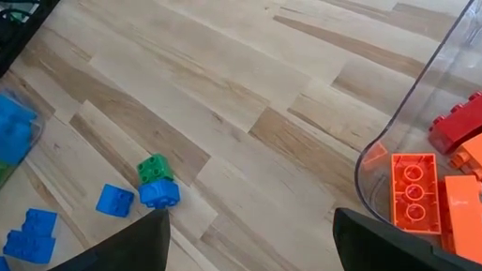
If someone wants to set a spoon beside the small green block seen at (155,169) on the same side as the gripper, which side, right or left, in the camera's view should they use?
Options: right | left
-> right
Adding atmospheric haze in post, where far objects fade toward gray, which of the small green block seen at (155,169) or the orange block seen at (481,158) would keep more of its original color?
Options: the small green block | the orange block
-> the orange block
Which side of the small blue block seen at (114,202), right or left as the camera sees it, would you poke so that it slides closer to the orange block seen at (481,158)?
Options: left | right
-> left
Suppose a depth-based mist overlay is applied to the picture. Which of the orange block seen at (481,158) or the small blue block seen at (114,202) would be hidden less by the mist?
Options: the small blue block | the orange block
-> the orange block
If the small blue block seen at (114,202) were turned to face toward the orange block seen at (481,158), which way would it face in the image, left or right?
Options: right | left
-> right
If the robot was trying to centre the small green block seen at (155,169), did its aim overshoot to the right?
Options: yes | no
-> yes
